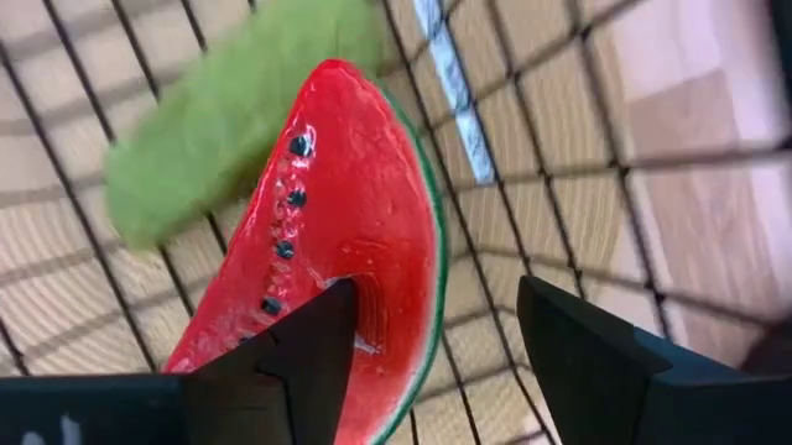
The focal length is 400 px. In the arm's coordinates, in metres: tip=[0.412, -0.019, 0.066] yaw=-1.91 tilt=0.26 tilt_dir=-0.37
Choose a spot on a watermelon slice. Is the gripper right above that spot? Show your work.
Watermelon slice: pixel (342, 220)
Where the gripper would land: (436, 296)
Offset right in the picture ≈ -0.024 m
Offset up in the picture ≈ 0.021 m
Picture right, in the arm's axes = (cos(yaw), sin(yaw)) = (cos(-1.91), sin(-1.91)) = (-0.333, -0.943)
Picture up, in the arm's axes = (-sin(yaw), cos(yaw)) = (0.943, -0.333)
Move = offset right × picture right + offset up × picture up = -0.024 × (-0.333, -0.943) + 0.021 × (0.943, -0.333) = (0.028, 0.016) m
Goal = tip + move = (0.412, -0.019) + (0.028, 0.016) = (0.440, -0.003) m
Length of the move = √(0.028² + 0.016²) = 0.032 m
Lined up (within 0.02 m)? 0.032 ≥ 0.02, so no
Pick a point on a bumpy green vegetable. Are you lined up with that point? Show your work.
Bumpy green vegetable: pixel (191, 158)
Where the gripper would land: (436, 296)
Offset right in the picture ≈ -0.080 m
Offset up in the picture ≈ 0.040 m
Picture right, in the arm's axes = (cos(yaw), sin(yaw)) = (cos(-1.91), sin(-1.91)) = (-0.333, -0.943)
Picture up, in the arm's axes = (-sin(yaw), cos(yaw)) = (0.943, -0.333)
Move = offset right × picture right + offset up × picture up = -0.080 × (-0.333, -0.943) + 0.040 × (0.943, -0.333) = (0.064, 0.062) m
Goal = tip + move = (0.412, -0.019) + (0.064, 0.062) = (0.476, 0.043) m
Length of the move = √(0.064² + 0.062²) = 0.089 m
Lined up (within 0.02 m)? 0.089 ≥ 0.02, so no
